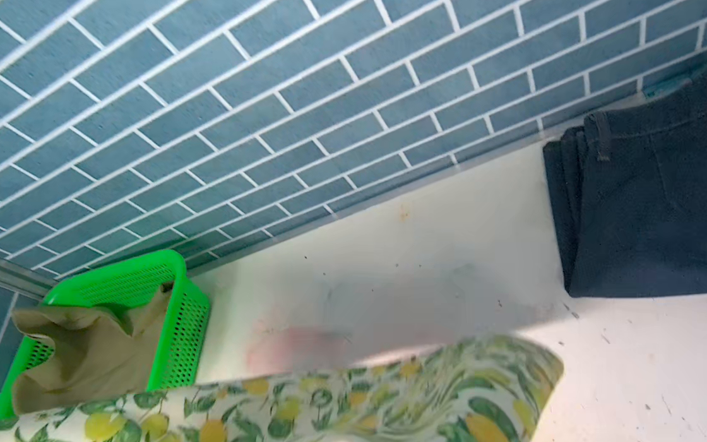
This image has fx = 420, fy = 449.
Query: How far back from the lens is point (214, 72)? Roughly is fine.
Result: 51 cm
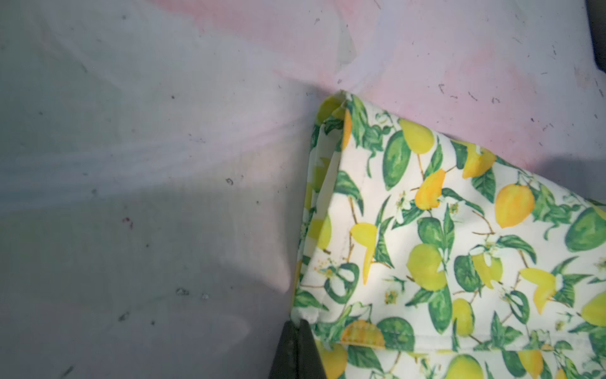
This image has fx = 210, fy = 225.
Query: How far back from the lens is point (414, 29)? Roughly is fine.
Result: 14 cm
